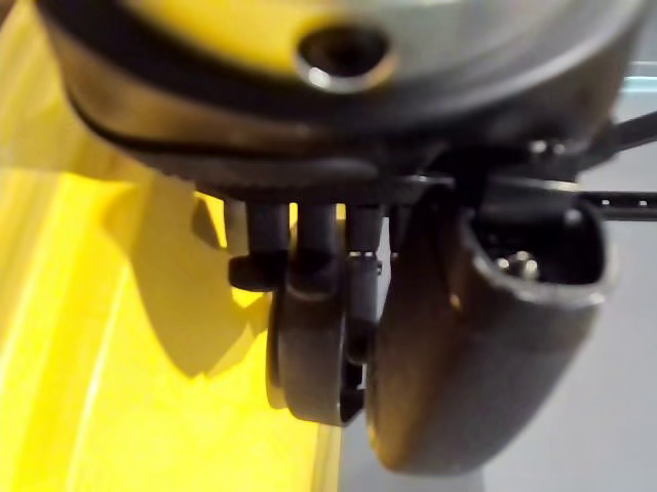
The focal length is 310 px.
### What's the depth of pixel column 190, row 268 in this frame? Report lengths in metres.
0.107m

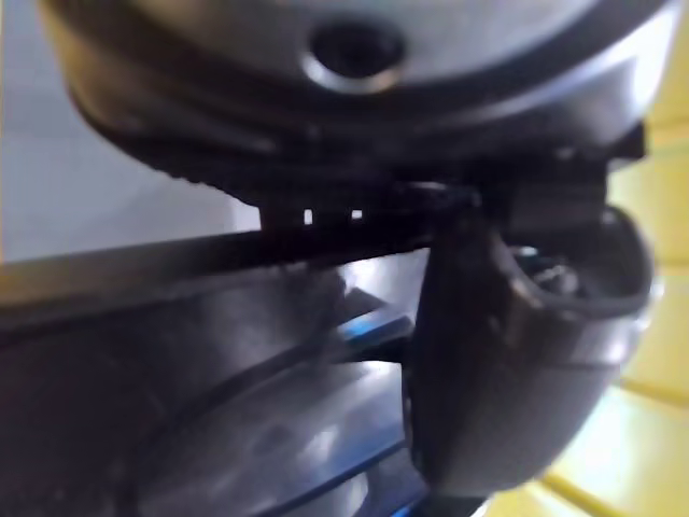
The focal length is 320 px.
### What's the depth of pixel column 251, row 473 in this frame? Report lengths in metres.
0.091m

